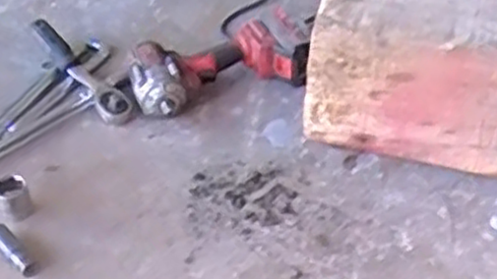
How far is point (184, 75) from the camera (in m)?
1.033
